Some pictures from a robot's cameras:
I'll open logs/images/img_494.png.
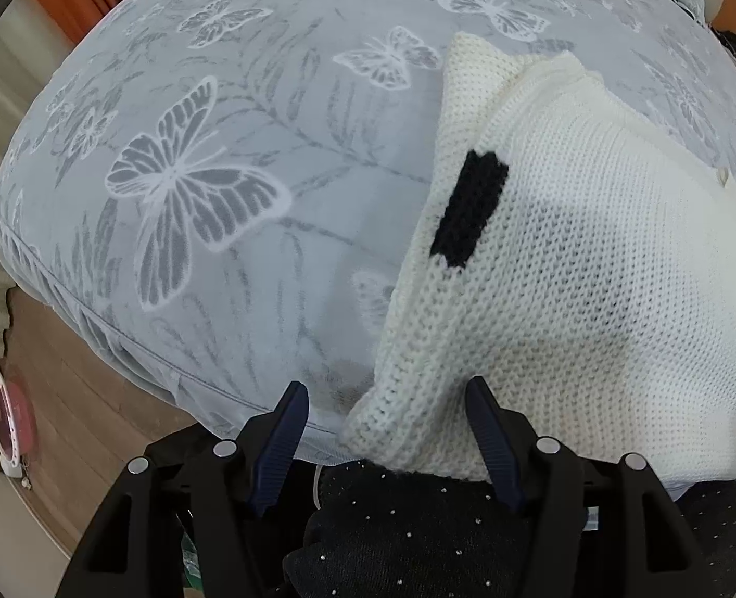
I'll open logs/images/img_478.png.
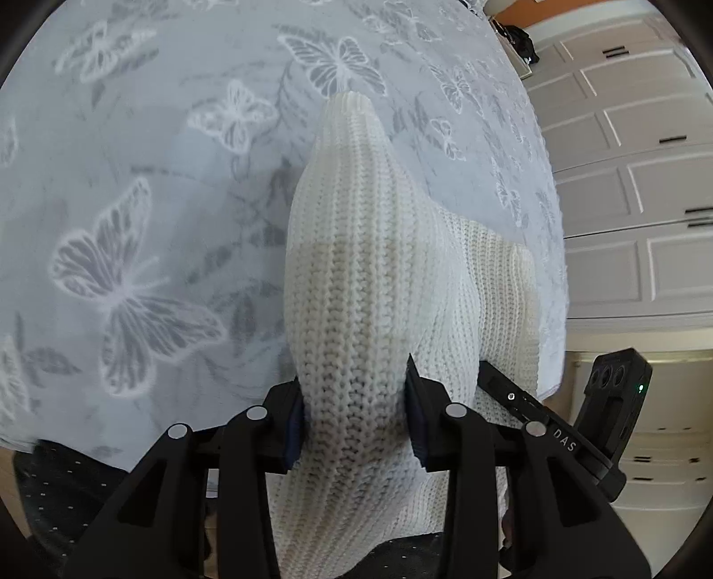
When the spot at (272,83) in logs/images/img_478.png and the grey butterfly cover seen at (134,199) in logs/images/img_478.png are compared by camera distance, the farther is the spot at (272,83) in logs/images/img_478.png.
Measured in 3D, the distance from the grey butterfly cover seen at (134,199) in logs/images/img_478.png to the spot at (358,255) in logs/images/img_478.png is 16 centimetres.
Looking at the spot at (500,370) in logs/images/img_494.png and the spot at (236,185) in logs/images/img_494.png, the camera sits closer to the spot at (500,370) in logs/images/img_494.png.
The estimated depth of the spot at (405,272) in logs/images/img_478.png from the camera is 10 centimetres.
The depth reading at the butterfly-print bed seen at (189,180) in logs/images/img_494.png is 17 centimetres.
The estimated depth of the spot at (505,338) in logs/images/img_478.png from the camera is 20 centimetres.
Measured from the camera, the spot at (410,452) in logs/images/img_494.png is 11 centimetres away.
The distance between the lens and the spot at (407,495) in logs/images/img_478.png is 10 centimetres.
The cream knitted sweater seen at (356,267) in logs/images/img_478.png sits 10 centimetres from the camera.
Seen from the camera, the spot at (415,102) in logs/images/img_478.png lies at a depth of 30 centimetres.
